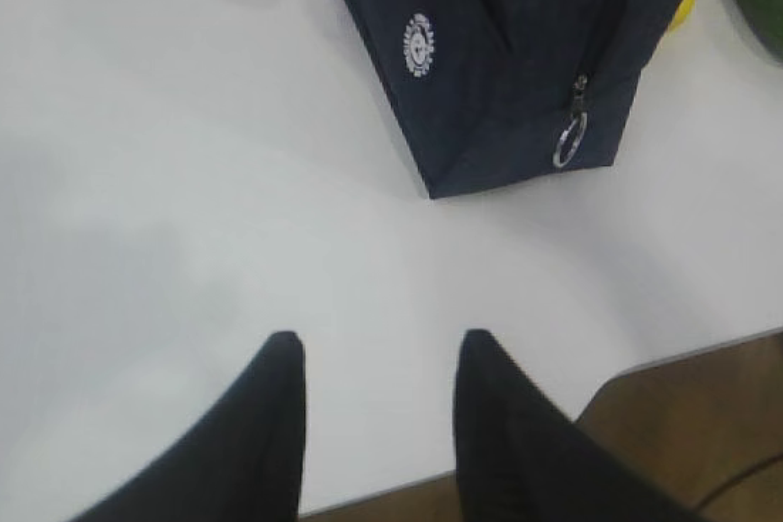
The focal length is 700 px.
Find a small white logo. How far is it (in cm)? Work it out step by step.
Pixel: (419, 34)
Edges: (419, 13), (419, 77)
Apparent span = 77 - 13 = 64 px
Physical span ≈ 3.5 cm
Depth = focal length × physical span / apparent span = 700 × 3.5 / 64 = 38.3 cm
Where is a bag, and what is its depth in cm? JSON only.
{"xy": [512, 2], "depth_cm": 30.8}
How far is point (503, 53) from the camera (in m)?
0.326
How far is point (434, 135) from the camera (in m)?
0.400
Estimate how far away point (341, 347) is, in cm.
38.2
